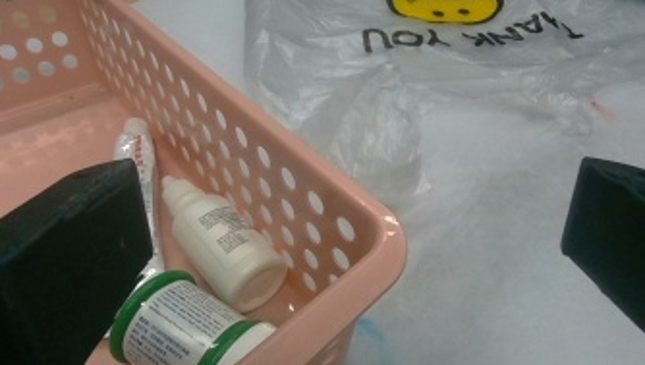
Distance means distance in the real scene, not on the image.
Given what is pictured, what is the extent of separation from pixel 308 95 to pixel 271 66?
48 millimetres

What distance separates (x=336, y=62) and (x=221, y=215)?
0.648 ft

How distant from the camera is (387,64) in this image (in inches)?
13.37

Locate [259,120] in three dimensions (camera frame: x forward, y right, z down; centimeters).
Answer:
(15.2, -2.2, -2.2)

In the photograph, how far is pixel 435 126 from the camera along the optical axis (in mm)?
285

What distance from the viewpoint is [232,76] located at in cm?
32.1

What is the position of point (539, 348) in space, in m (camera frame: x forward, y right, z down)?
(0.177, 0.095, 0.073)

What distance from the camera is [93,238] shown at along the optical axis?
0.068 meters

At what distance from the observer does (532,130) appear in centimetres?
28.6

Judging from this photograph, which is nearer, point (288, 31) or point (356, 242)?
point (356, 242)

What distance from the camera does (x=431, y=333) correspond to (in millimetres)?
181

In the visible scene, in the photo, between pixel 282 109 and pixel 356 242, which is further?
pixel 282 109

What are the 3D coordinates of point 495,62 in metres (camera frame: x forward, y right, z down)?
(0.350, 0.145, -0.100)

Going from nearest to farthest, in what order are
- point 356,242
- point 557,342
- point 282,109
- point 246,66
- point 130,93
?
point 356,242 → point 557,342 → point 130,93 → point 282,109 → point 246,66

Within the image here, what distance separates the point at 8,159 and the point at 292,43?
218 mm

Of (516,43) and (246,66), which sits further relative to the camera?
(516,43)

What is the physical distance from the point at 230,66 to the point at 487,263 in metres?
0.236

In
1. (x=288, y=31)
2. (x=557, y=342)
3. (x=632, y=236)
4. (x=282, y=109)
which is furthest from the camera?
(x=288, y=31)

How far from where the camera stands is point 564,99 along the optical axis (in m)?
0.314

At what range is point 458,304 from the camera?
19.2 cm

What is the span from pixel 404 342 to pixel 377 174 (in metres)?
0.104

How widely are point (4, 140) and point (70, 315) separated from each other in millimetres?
255

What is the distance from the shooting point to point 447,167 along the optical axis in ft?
0.847
